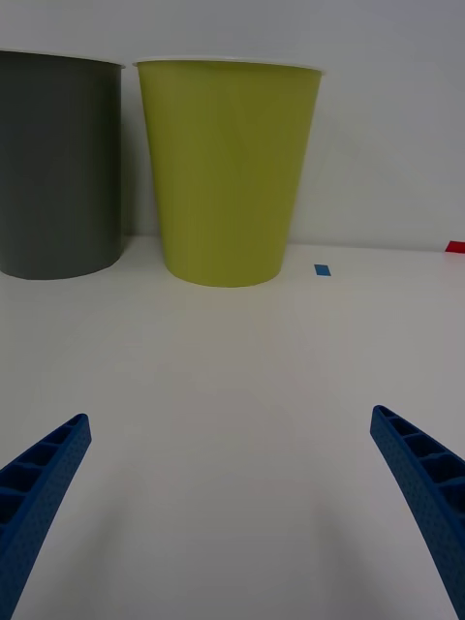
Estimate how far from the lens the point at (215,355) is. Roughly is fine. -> That's 0.34 m.
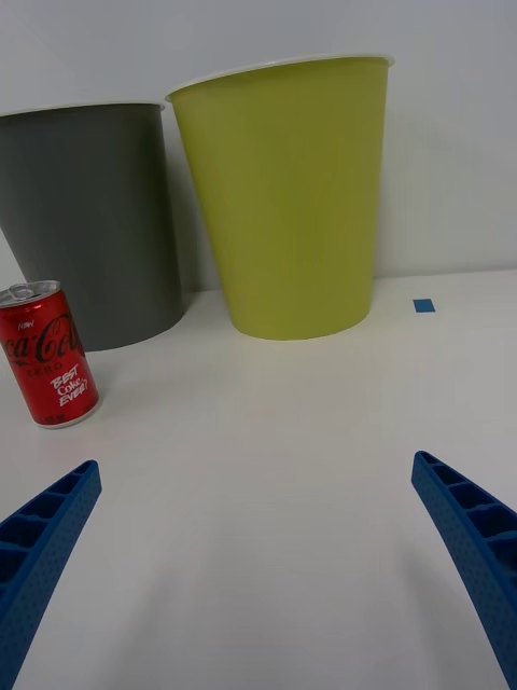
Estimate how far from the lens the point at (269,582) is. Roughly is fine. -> That's 0.19 m.
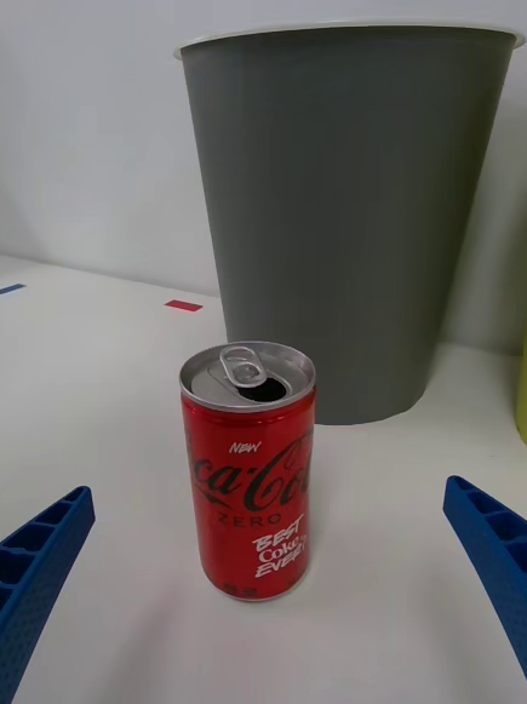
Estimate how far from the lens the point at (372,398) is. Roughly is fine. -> That's 0.32 m.
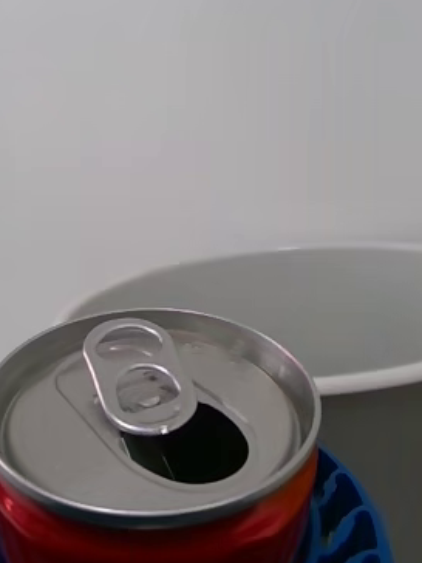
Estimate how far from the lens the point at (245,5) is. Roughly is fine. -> That's 0.34 m.
